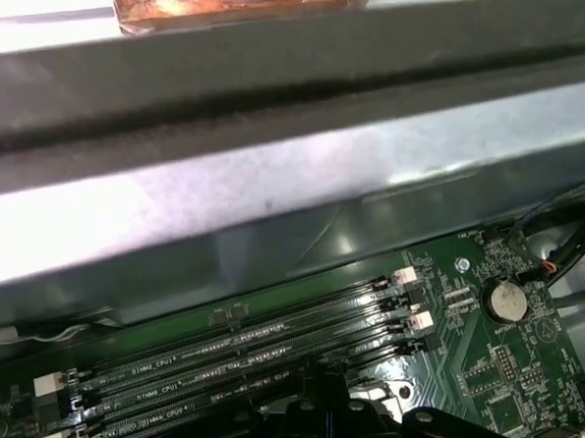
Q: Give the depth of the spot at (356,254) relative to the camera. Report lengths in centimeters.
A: About 18.1cm.
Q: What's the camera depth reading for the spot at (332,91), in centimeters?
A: About 3.7cm.
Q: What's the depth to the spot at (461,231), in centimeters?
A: About 20.5cm.
